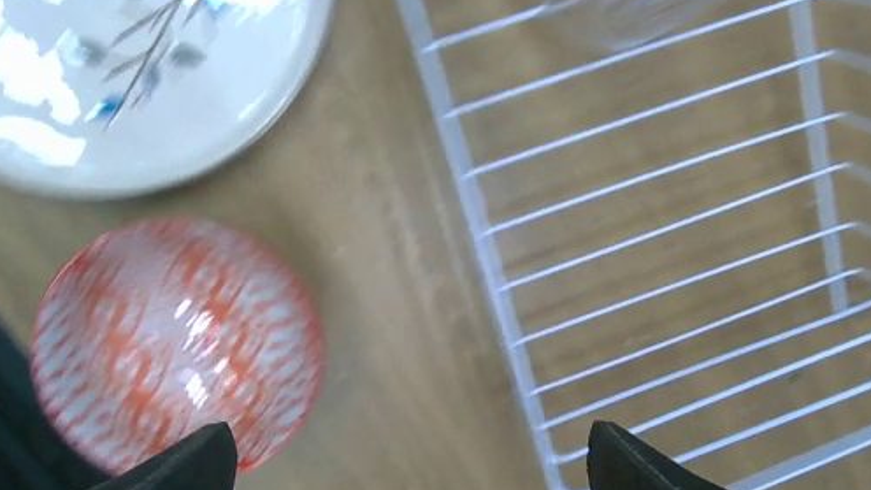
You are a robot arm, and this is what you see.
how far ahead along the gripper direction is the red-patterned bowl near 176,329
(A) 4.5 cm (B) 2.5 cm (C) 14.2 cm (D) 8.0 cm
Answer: C
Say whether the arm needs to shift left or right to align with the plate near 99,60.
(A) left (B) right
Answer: A
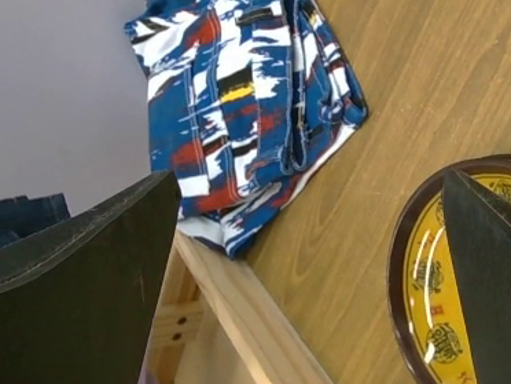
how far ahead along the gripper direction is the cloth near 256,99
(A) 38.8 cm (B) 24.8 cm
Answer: B
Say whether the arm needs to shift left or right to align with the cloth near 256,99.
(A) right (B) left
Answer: B
